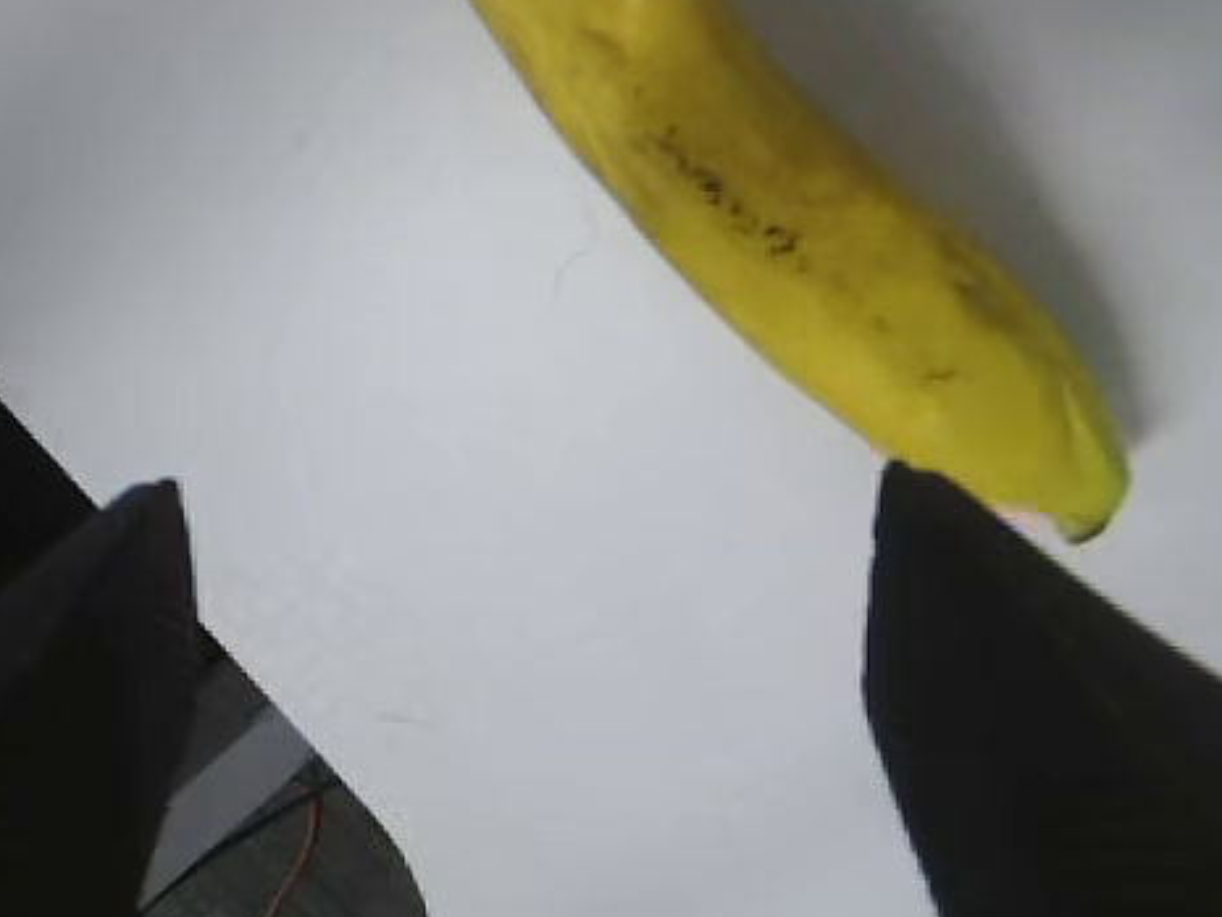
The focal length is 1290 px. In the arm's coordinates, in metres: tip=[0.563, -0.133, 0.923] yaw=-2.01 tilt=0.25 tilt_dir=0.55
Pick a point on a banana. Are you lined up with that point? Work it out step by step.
Banana: pixel (745, 174)
Spot straight below the gripper: (660, 236)
Gap right in the picture ≈ 0.017 m
Gap up in the picture ≈ 0.022 m
Picture right, in the arm's axes = (cos(yaw), sin(yaw)) = (cos(-2.01), sin(-2.01)) = (-0.425, -0.905)
Picture up, in the arm's axes = (-sin(yaw), cos(yaw)) = (0.905, -0.425)
Move = gap right × picture right + gap up × picture up = 0.017 × (-0.425, -0.905) + 0.022 × (0.905, -0.425) = (0.013, -0.025) m
New position = tip + move = (0.563, -0.133) + (0.013, -0.025) = (0.576, -0.158) m
Length of the move = √(0.013² + (-0.025)²) = 0.028 m
Lined up (within 0.02 m)? 0.028 ≥ 0.02, so no
